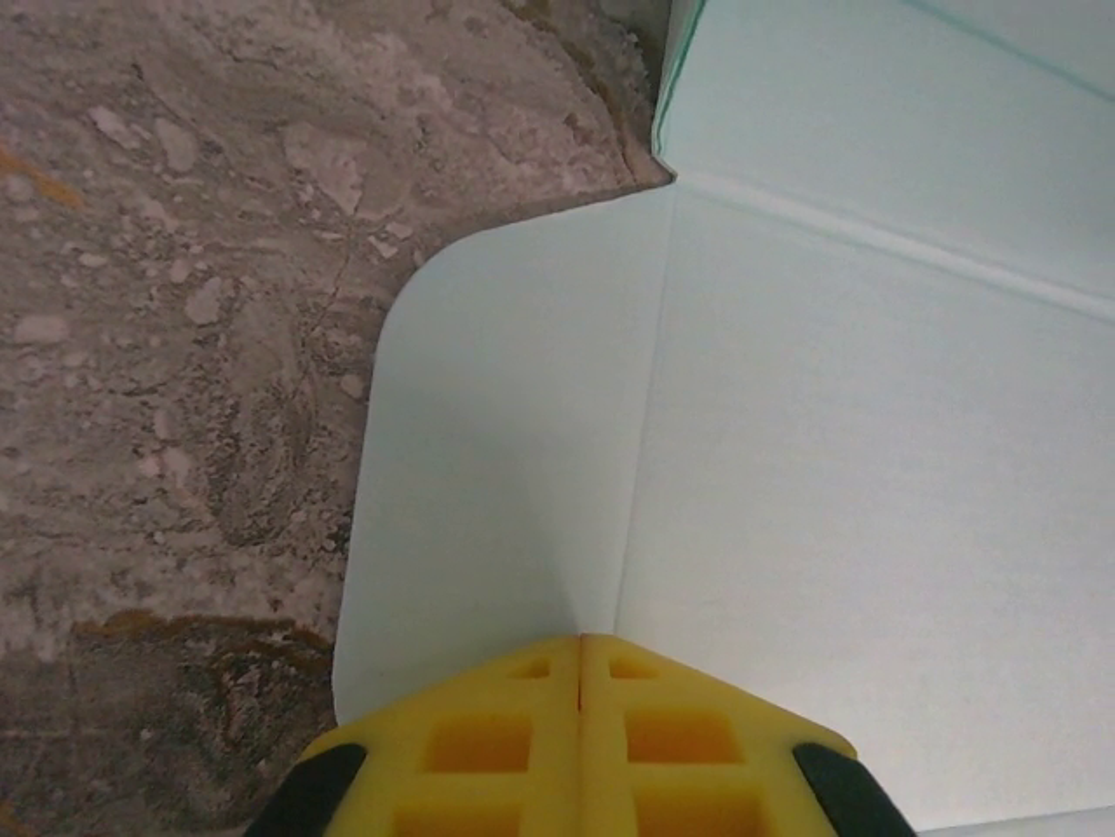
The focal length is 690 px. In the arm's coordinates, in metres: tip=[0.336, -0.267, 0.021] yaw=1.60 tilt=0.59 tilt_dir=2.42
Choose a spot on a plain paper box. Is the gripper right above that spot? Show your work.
Plain paper box: at (763, 417)
Spot straight below the gripper: (566, 669)
Gap right in the image ≈ 0.033 m
Gap up in the image ≈ 0.035 m
Image right, in the arm's axes = (cos(yaw), sin(yaw)) = (cos(1.60), sin(1.60)) = (-0.029, 1.000)
Image up, in the arm's axes = (-sin(yaw), cos(yaw)) = (-1.000, -0.029)
Move = gap right × image right + gap up × image up = 0.033 × (-0.029, 1.000) + 0.035 × (-1.000, -0.029) = (-0.036, 0.032) m
New position = tip + move = (0.336, -0.267) + (-0.036, 0.032) = (0.300, -0.235) m
Distance to move = √((-0.036)² + 0.032²) = 0.048 m
Lined up (within 0.02 m)? 0.048 ≥ 0.02, so no
